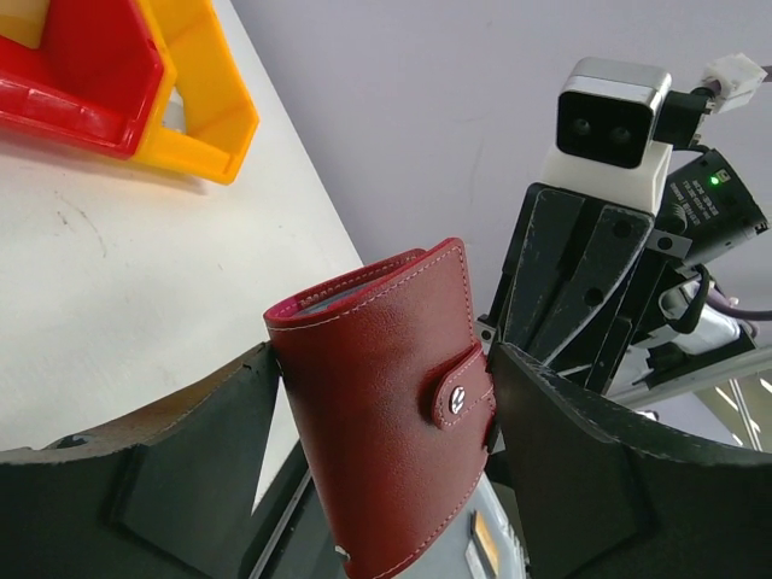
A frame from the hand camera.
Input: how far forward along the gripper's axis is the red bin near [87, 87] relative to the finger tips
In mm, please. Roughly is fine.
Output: 228 mm.
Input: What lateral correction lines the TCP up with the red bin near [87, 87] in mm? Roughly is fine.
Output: Left by 203 mm.
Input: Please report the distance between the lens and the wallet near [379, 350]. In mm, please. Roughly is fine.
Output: 141 mm.
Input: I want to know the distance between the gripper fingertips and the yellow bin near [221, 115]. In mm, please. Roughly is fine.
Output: 364 mm.
